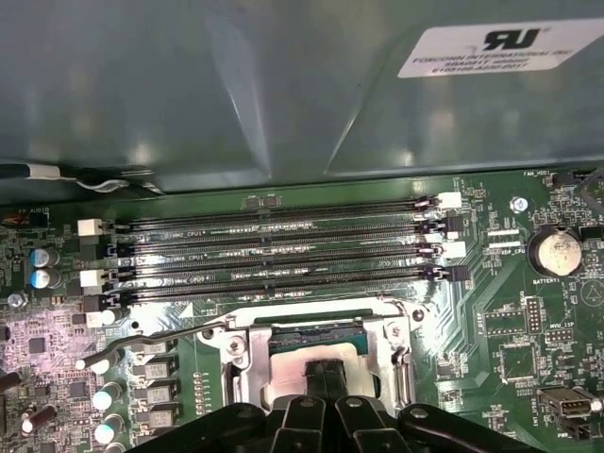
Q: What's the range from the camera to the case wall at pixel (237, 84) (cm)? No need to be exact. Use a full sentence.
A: The case wall at pixel (237, 84) is at a depth of 7 centimetres.
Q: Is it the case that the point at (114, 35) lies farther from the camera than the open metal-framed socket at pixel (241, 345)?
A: No
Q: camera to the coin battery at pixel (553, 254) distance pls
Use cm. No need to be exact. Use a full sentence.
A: The range from the camera to the coin battery at pixel (553, 254) is 17 centimetres.
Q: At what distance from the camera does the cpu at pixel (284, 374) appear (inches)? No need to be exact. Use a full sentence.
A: The depth of the cpu at pixel (284, 374) is 6 inches.
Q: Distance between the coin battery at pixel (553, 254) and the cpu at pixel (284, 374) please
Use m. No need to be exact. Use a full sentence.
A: The estimated distance from the cpu at pixel (284, 374) to the coin battery at pixel (553, 254) is 0.13 metres.
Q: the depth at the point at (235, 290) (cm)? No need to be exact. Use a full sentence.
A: The camera sees the point at (235, 290) at a depth of 17 centimetres.
